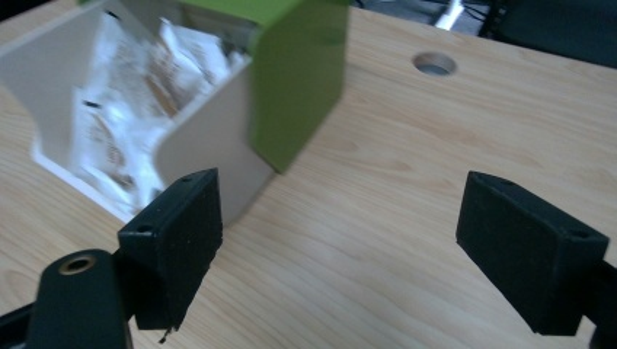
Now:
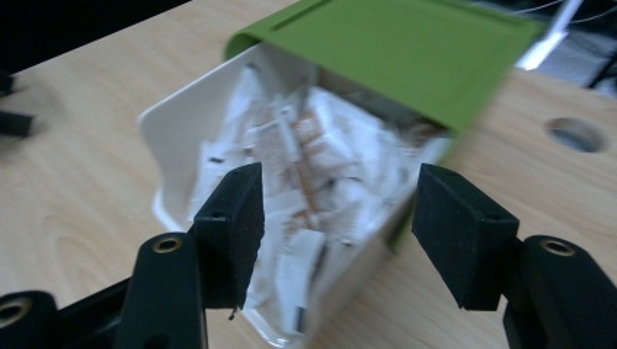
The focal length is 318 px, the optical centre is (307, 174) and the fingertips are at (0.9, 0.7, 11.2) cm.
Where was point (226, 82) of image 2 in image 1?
[86, 29]
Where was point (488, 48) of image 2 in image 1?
out of view
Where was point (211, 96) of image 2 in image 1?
[73, 44]
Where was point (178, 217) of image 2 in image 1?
[60, 160]
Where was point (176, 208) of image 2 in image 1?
[57, 154]
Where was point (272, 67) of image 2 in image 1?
[135, 16]
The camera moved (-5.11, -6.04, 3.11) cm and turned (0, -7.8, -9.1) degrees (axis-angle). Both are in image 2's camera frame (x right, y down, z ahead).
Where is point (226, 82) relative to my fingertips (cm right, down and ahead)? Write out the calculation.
In image 1: (86, 29)
Lens distortion: small
With the camera's turn undone = (86, 29) rotated by (0, 7.8, 9.1) degrees = (168, 12)
Parallax in y = 12 - 82 = -70 px
Pixels from centre = 12 - 174 = -162 px
Depth = (focal length · move down - pixels from centre · move ahead) / parallax = (318 · (-6.04) - (-162) · 3.11) / (-70) = (-1920.72 - (-503.82)) / (-70) = -1416.9 / (-70) = 20.2 cm
Right of the camera = (x - centre x) · depth / focal length = (226 - 307) · 20.2 / 318 = -5.1 cm
Down from the camera = (y - centre y) · depth / focal length = (82 - 174) · 20.2 / 318 = -5.8 cm
Offset = (right, down, depth) - fingertips = (-5.1, -5.8, 20.2) - (0.9, 0.7, 11.2) = (-6.0, -6.5, 9.0) cm
If I closed now, would that point be between the fingertips? no
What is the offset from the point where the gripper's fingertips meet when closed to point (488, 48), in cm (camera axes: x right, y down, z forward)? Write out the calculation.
In image 1: out of view, so can't triangulate
Depth by eye ≈ 18.1 cm
Right of the camera = (x - centre x) · depth / focal length = (488 - 307) · 18.1 / 318 = 10.3 cm
Down from the camera = (y - centre y) · depth / focal length = (48 - 174) · 18.1 / 318 = -7.2 cm
Offset = (right, down, depth) - fingertips = (10.3, -7.2, 18.1) - (0.9, 0.7, 11.2) = (9.4, -7.9, 6.9) cm
If I closed now, would that point be between the fingertips? no
